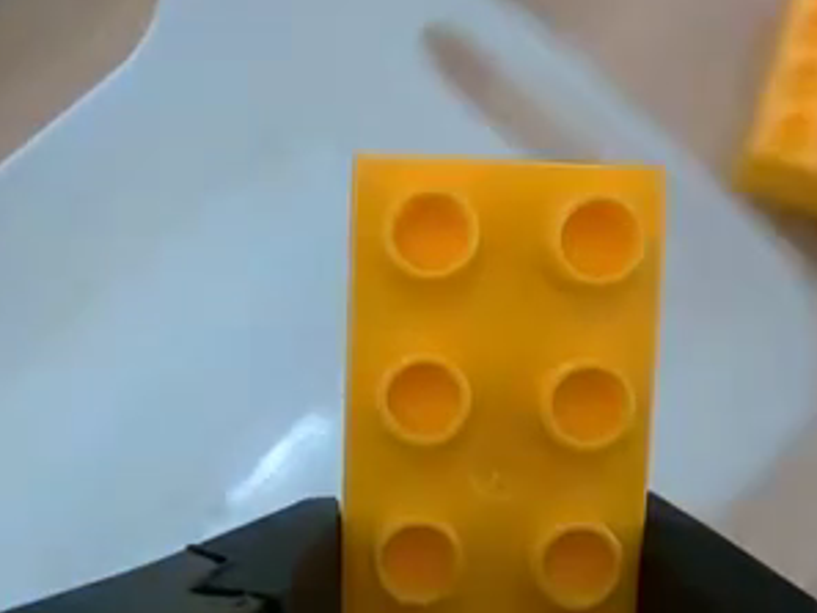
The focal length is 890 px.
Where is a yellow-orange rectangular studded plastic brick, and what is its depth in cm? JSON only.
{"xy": [504, 251], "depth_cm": 9.2}
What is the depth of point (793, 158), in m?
0.225
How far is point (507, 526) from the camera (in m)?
0.093
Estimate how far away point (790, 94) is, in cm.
22.8
